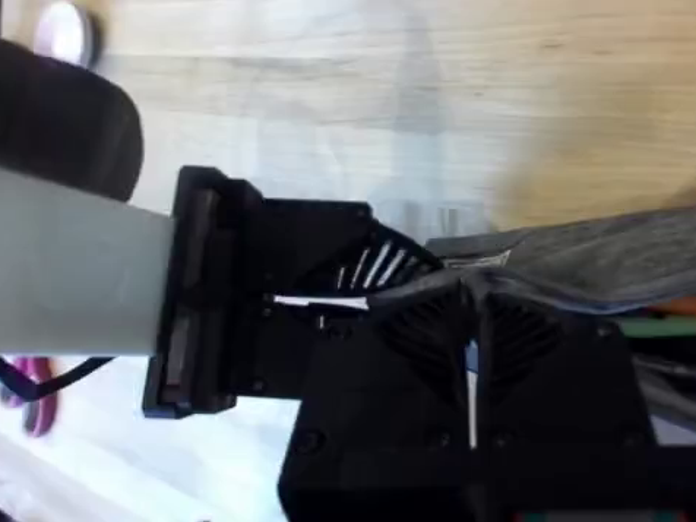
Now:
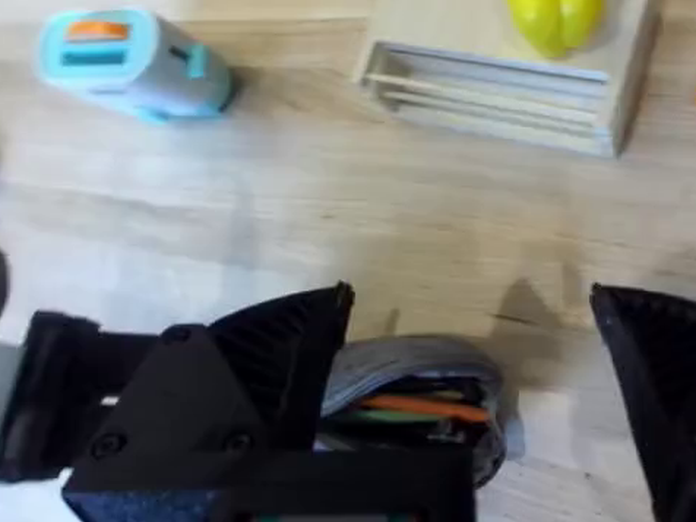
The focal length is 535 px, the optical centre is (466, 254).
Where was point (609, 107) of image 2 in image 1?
out of view
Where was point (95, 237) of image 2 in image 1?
[225, 112]
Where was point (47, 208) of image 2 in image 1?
[164, 82]
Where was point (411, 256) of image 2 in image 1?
[695, 91]
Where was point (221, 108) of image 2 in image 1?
out of view
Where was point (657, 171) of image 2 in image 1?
out of view
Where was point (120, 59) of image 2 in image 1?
out of view
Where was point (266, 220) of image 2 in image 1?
[455, 62]
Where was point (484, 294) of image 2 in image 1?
out of view
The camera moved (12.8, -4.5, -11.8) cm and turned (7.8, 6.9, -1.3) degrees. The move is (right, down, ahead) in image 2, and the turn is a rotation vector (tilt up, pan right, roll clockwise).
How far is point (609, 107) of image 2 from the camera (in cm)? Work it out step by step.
Match in image 1: out of view, so can't triangulate
Depth by eye ≈ 32.4 cm
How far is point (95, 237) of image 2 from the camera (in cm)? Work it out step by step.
Match in image 1: (225, 112)
Lens distortion: small
Without the rotation = (225, 112) rotated by (-7.8, -6.9, 1.3) degrees = (154, 175)
Parallax in y = 175 - 237 = -62 px
Pixels from centre = 175 - 254 = -79 px
Depth = (focal length · move down - pixels from centre · move ahead) / parallax = (535 · (-4.5) - (-79) · (-11.8)) / (-62) = (-2407.5 - 932.2) / (-62) = -3339.7 / (-62) = 53.9 cm
